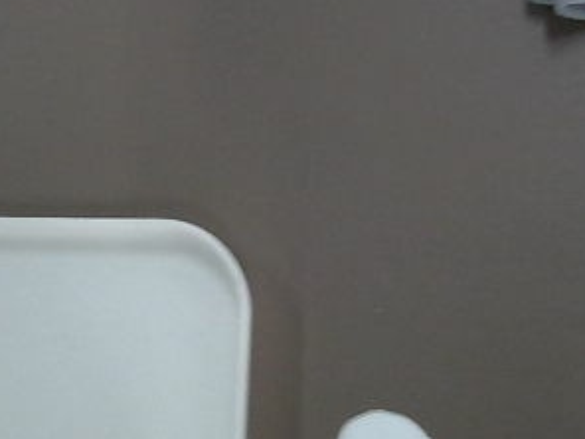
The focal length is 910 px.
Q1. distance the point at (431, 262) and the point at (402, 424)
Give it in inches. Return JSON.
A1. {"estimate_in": 6.9}

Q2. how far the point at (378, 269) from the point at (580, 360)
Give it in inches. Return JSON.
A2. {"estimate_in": 3.0}

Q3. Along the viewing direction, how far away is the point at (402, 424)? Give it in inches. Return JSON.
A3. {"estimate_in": 5.9}

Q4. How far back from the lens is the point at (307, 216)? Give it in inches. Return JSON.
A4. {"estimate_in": 13.3}

